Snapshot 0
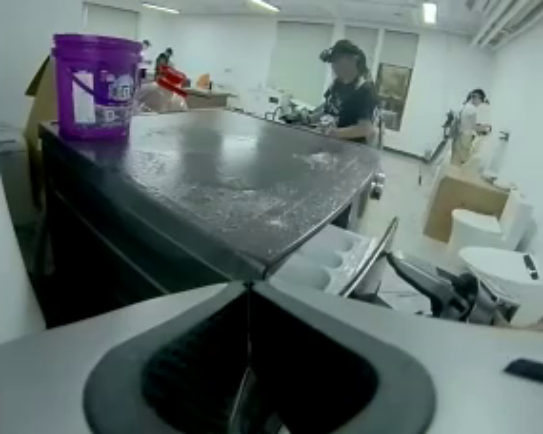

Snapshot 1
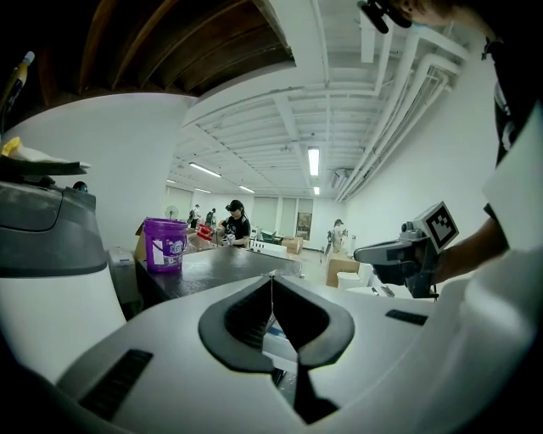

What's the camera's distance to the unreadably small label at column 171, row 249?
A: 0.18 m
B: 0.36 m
B: 0.36 m
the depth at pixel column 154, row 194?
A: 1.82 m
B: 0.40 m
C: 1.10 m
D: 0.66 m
C: 1.10 m
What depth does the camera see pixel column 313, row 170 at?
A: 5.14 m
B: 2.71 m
B: 2.71 m
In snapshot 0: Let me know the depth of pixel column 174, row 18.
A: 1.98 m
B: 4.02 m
B: 4.02 m
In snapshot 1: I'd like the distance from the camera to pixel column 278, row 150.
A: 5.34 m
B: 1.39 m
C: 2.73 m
C: 2.73 m
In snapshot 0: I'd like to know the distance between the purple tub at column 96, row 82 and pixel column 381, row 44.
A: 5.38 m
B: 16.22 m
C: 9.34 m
A: 5.38 m
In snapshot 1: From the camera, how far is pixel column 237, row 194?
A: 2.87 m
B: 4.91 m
B: 4.91 m
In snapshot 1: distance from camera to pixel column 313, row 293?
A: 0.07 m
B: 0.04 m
A: 0.07 m
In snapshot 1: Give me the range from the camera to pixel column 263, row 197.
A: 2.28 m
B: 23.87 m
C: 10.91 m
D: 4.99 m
D: 4.99 m
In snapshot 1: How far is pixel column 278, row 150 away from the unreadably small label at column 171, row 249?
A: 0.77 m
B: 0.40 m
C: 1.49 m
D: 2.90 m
D: 2.90 m
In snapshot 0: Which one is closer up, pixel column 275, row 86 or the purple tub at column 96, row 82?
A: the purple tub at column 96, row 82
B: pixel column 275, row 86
A: the purple tub at column 96, row 82
